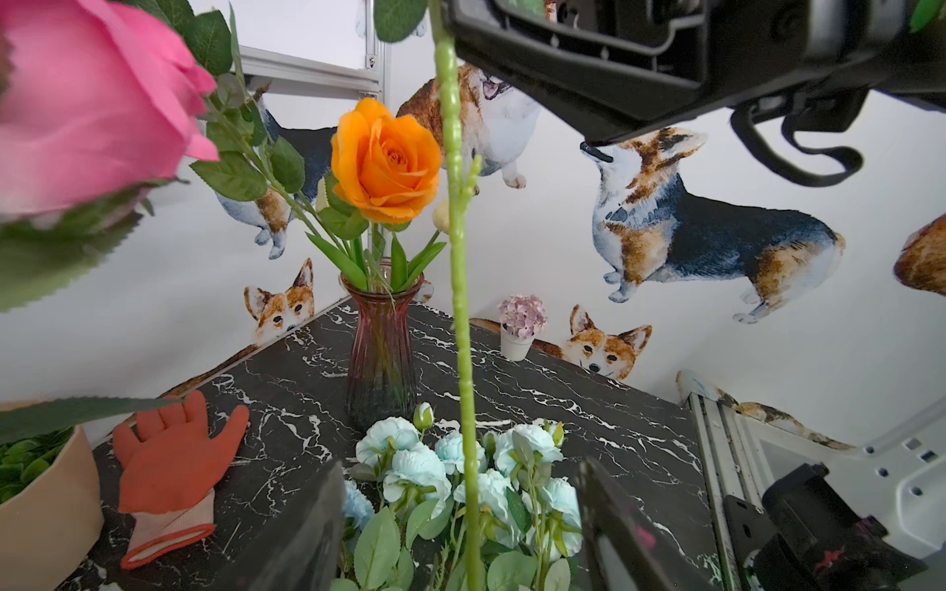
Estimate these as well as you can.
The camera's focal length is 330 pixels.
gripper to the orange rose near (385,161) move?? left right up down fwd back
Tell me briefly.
You'd move 1.9 inches left, 2.4 inches up and 6.2 inches forward.
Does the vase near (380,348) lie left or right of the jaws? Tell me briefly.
Left, judging by the image.
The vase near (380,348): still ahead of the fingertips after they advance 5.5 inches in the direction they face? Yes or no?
yes
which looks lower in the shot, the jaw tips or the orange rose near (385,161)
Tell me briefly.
The jaw tips are lower in the shot.
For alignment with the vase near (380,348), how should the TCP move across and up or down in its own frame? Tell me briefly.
Go 4.0 inches left and 6.1 inches down.
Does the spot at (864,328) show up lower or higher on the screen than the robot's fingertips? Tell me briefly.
In the picture, the spot at (864,328) appears higher than the robot's fingertips.
